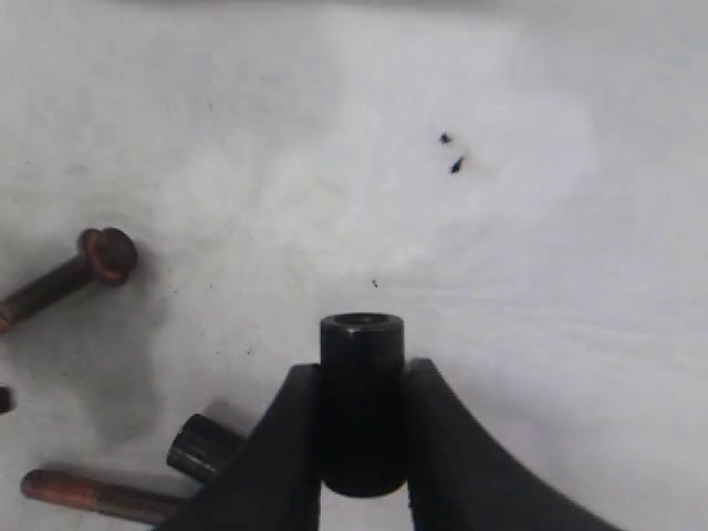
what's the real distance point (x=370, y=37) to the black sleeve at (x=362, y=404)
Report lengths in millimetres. 150 mm
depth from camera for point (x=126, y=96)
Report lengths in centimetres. 20.9 cm
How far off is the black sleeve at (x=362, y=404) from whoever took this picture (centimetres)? 10.3 cm
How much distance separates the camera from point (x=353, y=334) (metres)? 0.103 m
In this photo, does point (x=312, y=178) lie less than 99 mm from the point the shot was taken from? no
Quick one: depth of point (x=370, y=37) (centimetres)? 20.6 cm
